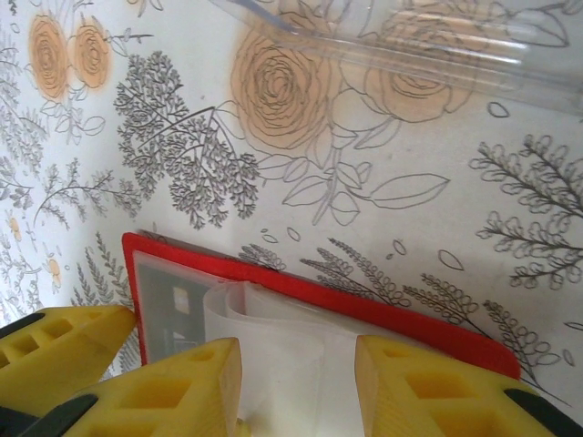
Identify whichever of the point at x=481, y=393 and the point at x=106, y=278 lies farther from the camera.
The point at x=106, y=278
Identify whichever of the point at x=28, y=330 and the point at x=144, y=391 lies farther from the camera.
The point at x=28, y=330
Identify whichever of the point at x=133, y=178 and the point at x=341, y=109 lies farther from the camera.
The point at x=133, y=178
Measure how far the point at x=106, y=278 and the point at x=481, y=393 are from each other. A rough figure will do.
About 19 centimetres
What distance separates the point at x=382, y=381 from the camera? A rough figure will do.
About 7 centimetres
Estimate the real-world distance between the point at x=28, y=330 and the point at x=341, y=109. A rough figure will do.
About 16 centimetres
